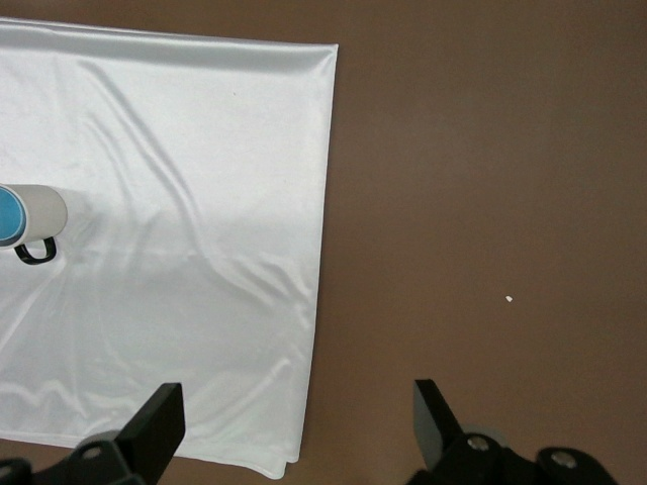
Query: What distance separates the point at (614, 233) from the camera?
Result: 590 mm
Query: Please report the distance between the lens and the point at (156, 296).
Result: 648 mm
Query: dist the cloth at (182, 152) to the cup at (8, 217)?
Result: 252 mm
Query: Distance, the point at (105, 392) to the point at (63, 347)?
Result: 108 mm
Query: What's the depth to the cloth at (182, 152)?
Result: 605 mm
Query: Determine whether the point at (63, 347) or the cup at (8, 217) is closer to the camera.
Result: the cup at (8, 217)
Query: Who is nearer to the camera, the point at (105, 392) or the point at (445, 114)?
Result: the point at (445, 114)
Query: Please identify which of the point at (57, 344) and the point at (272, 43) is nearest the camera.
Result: the point at (272, 43)
